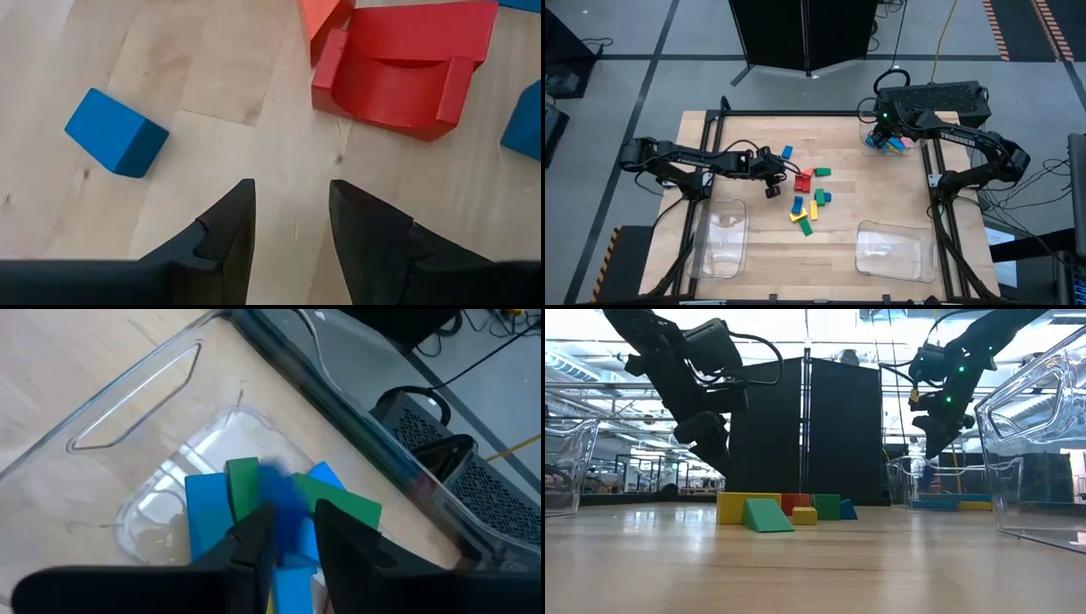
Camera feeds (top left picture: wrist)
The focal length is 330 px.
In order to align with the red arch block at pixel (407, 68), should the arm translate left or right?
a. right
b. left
a
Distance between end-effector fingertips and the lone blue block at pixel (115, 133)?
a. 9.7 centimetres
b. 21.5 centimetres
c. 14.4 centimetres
a
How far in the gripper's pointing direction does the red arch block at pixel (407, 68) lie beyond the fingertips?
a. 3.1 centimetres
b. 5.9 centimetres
b
